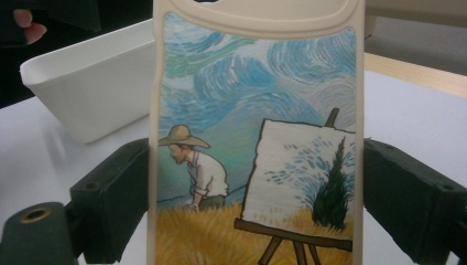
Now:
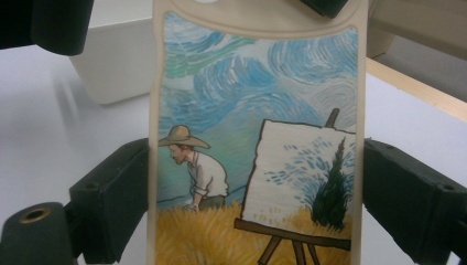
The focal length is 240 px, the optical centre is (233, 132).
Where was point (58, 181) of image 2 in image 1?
hidden
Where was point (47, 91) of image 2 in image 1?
[37, 139]
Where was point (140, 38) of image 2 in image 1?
[108, 75]
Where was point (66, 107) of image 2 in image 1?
[55, 151]
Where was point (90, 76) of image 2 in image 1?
[70, 119]
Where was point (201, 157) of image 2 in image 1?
moved
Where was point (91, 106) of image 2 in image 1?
[78, 145]
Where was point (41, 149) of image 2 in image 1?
[34, 194]
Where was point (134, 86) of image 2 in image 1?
[113, 119]
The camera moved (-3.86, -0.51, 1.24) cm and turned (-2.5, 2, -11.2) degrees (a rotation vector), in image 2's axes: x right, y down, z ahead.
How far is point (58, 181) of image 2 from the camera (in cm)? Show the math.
Match in image 1: hidden, so can't triangulate
Depth by eye ≈ 21.2 cm
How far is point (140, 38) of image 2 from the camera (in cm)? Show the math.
Match in image 1: (108, 75)
Lens distortion: small
Corrected for the turn = (108, 75) rotated by (2.5, -2, 11.2) degrees = (110, 38)
Shift in x = 110 - 140 = -30 px
Pixels from centre = 110 - 233 = -123 px
Depth = (focal length · move right - pixels from centre · move ahead) / shift = (240 · (-3.86) - (-123) · 1.24) / (-30) = (-926.4 - (-152.52)) / (-30) = -773.88 / (-30) = 25.8 cm
